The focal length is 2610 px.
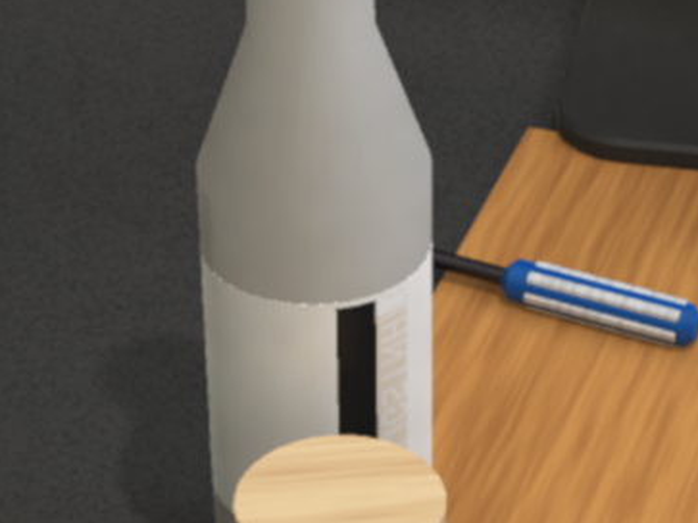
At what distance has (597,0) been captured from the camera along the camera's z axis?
101.1cm

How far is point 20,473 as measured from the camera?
2.574 feet

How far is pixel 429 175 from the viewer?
0.658 meters

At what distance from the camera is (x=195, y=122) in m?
0.960

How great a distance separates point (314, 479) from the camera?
637mm

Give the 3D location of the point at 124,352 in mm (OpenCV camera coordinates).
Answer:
(-72, 29, 837)

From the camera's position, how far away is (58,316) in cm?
85.5

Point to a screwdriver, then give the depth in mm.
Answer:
[585,298], 835 mm

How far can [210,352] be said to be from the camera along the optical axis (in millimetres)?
682

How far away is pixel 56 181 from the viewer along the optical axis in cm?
92.6

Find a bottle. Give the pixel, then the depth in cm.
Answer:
[312, 177], 63.5 cm
